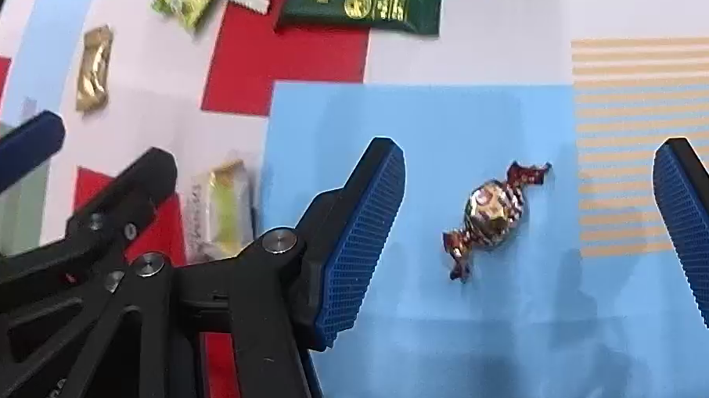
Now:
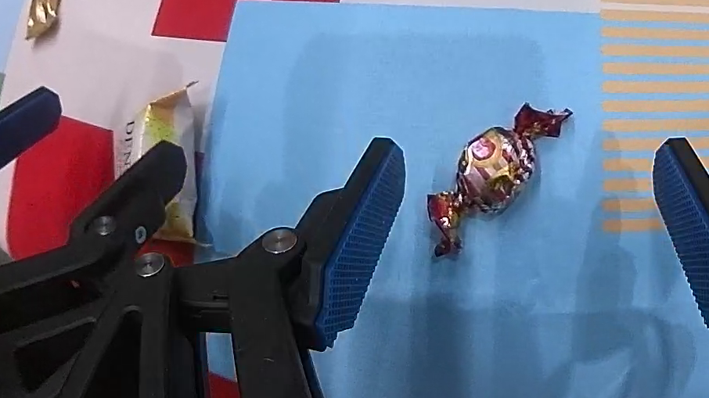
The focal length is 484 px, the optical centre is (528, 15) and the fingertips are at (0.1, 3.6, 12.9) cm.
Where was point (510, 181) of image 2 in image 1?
[505, 221]
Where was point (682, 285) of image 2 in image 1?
[668, 292]
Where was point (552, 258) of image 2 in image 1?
[542, 279]
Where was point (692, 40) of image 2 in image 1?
[651, 101]
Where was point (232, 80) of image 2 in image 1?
[275, 149]
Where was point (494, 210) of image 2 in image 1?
[494, 243]
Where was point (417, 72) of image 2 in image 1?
[428, 138]
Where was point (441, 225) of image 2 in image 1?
[454, 255]
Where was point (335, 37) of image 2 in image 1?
[359, 112]
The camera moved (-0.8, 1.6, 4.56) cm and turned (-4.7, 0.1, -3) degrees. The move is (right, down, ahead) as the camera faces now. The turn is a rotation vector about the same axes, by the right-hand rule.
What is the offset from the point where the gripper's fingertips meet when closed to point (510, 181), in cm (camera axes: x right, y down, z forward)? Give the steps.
Same point in image 1: (505, 221)
Lens distortion: too large to triangulate
Estimated depth ≈ 14.0 cm
Right of the camera ≈ -0.6 cm
Down from the camera ≈ 5.0 cm
From the fingertips = (right, down, depth) - fingertips = (-0.6, 5.0, 14.0) - (0.1, 3.6, 12.9) = (-0.7, 1.4, 1.1) cm
Is that point where the fingertips would close? maybe
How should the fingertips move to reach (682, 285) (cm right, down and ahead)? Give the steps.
Same point in image 1: (668, 292)
Lens distortion: too large to triangulate
Estimated depth ≈ 14.1 cm
Right of the camera ≈ 5.3 cm
Down from the camera ≈ 9.3 cm
From the fingertips = (right, down, depth) - fingertips = (5.3, 9.3, 14.1) - (0.1, 3.6, 12.9) = (5.2, 5.7, 1.2) cm
Is that point where the fingertips would close? no
